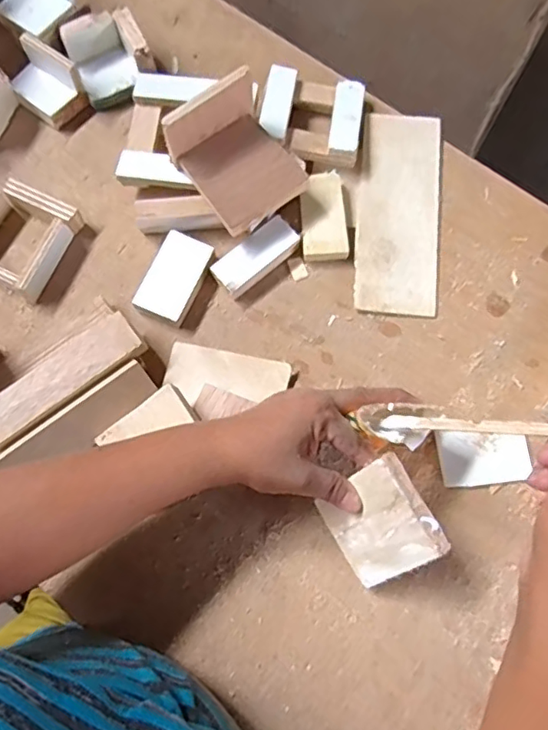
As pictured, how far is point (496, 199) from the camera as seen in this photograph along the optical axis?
1.762ft

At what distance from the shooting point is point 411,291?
1.662 ft

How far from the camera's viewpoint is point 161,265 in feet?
1.66

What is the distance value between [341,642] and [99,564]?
19.6 cm

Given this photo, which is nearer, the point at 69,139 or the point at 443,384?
the point at 443,384

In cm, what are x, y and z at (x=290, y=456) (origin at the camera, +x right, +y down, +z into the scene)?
(1.1, 6.2, 38.9)

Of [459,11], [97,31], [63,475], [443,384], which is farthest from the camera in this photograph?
[459,11]

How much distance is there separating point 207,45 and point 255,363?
339mm

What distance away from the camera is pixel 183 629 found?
428 mm

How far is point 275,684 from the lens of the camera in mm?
417

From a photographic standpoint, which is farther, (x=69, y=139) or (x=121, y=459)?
(x=69, y=139)

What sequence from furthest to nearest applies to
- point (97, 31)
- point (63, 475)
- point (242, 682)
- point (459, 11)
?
point (459, 11) > point (97, 31) > point (242, 682) > point (63, 475)

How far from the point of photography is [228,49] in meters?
0.59

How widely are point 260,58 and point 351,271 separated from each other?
9.66 inches

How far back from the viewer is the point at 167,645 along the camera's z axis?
42.4cm

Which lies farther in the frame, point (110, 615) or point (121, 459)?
point (110, 615)

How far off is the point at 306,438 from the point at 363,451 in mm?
50

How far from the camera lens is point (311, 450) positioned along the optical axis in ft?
1.33

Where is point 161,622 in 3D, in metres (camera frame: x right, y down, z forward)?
(-0.086, 0.197, 0.429)

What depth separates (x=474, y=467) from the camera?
0.46 metres

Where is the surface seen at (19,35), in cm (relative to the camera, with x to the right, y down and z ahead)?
(-23.8, -30.7, 55.2)

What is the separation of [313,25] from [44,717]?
0.81m

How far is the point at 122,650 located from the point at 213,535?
0.11 metres
